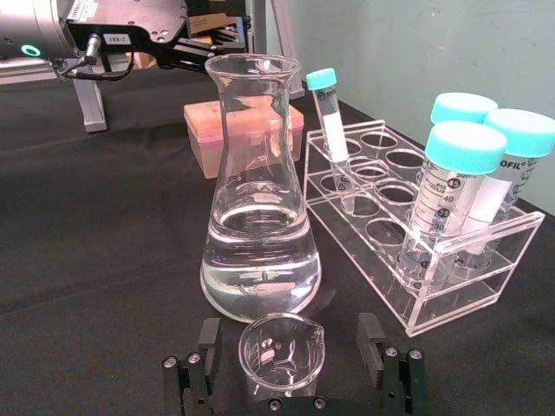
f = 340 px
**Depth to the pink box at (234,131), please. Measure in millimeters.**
169 millimeters

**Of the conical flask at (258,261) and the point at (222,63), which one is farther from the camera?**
The conical flask at (258,261)

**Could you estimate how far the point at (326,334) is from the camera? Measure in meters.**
0.216 meters

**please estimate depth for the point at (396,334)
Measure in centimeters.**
21.5 centimeters

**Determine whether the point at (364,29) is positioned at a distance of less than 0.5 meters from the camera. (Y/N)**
N

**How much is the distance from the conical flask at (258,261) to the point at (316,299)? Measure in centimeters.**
6.4 centimeters

